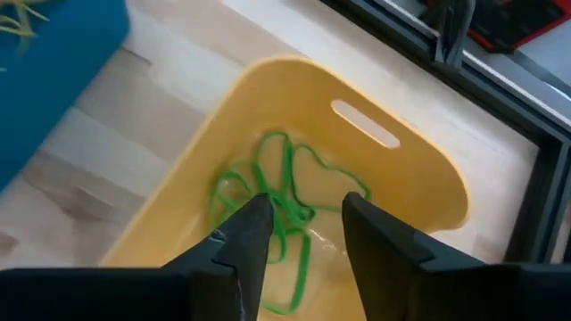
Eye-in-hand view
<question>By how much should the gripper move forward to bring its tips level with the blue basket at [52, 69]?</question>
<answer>7.1 centimeters</answer>
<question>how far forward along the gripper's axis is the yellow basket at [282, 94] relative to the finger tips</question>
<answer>8.4 centimeters</answer>
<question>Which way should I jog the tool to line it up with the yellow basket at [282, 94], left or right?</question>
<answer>Left</answer>
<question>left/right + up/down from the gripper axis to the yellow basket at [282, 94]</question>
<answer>Left: 1.2 centimeters, up: 2.9 centimeters</answer>
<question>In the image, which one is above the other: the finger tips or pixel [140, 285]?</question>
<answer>The finger tips</answer>
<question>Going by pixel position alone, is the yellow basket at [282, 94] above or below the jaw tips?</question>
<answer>Above</answer>
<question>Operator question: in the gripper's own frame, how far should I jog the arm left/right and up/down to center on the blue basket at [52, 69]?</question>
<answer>Left: 13.9 centimeters, up: 4.5 centimeters</answer>
